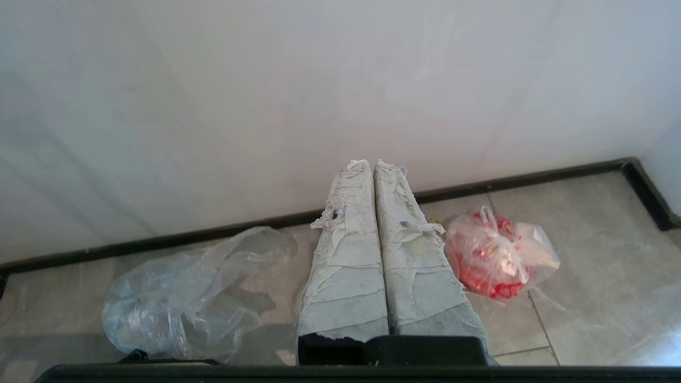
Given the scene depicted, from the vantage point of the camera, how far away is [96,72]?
44.1 centimetres

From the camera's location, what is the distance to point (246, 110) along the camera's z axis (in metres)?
0.53

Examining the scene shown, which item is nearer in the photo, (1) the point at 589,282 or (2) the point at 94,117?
(2) the point at 94,117

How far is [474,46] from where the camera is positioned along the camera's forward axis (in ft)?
1.62

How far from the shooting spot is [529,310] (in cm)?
72.1

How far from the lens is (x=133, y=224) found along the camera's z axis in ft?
2.51

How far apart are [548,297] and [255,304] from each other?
63.9 centimetres

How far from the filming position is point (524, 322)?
0.71m

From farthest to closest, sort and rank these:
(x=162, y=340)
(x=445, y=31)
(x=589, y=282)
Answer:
(x=589, y=282)
(x=162, y=340)
(x=445, y=31)

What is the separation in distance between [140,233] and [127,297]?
0.530 feet

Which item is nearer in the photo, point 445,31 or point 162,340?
point 445,31

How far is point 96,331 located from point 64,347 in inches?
2.73

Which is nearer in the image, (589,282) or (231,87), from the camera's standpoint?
(231,87)

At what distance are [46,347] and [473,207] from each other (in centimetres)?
103.1

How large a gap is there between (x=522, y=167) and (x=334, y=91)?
0.54 metres

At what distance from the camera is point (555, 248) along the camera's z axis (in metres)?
0.79

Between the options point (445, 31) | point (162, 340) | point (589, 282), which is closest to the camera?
point (445, 31)

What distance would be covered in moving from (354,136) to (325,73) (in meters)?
0.15

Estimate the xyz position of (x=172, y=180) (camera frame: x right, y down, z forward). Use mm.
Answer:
(-323, -27, 654)

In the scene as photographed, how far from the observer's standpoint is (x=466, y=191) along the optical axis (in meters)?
0.86

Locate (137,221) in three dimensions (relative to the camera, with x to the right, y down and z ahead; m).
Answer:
(-0.452, 0.058, 0.759)

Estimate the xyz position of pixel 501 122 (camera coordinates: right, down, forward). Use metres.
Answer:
(0.308, -0.140, 0.658)

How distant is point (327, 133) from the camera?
0.61m
